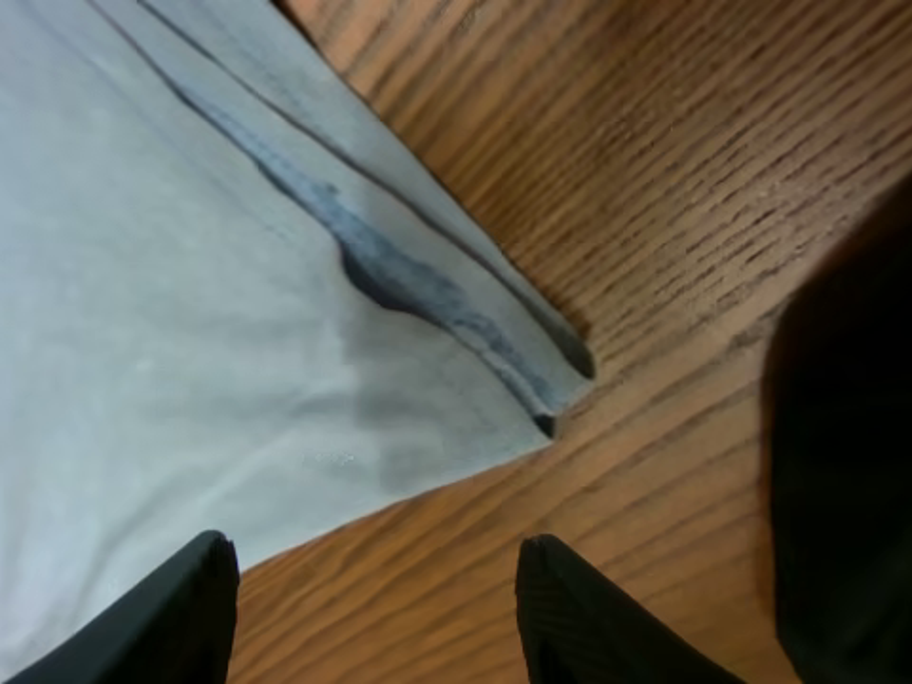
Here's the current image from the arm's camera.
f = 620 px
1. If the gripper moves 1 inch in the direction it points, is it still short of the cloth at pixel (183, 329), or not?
Yes.
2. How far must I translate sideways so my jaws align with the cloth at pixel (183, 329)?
46 millimetres left to line up with the cloth at pixel (183, 329).
